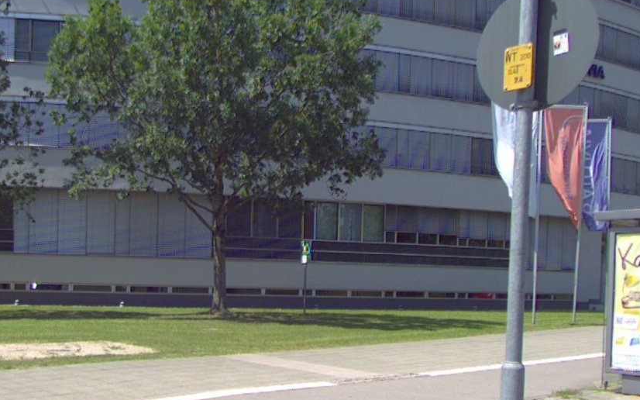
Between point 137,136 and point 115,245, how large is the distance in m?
12.3

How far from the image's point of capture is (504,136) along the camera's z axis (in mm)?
25870

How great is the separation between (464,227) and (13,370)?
103ft

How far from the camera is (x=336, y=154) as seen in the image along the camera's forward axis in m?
21.9

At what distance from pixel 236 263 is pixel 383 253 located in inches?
285

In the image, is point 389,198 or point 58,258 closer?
point 58,258

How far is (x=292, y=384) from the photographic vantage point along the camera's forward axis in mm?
9420

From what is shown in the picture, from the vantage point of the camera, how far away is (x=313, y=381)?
9838 millimetres

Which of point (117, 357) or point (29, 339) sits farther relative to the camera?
point (29, 339)

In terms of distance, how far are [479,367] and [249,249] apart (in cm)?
2161

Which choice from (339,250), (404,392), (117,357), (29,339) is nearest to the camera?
(404,392)

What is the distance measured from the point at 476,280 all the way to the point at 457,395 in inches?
1190

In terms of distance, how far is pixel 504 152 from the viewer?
25.7m

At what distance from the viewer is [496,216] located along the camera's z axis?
39983 millimetres

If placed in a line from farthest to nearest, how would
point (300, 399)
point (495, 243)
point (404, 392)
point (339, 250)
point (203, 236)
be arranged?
point (495, 243), point (339, 250), point (203, 236), point (404, 392), point (300, 399)

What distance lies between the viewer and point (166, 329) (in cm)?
1557

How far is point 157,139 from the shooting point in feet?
63.3

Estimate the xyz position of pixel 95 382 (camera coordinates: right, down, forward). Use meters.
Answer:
(-2.62, 2.06, 8.65)

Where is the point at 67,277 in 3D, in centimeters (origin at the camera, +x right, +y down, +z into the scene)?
(-1037, 301, 3056)

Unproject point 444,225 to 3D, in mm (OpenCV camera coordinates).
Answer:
(5697, 1236, 38217)

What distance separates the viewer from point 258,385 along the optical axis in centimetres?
910

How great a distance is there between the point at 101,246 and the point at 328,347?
19143mm

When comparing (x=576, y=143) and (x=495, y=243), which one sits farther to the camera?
(x=495, y=243)
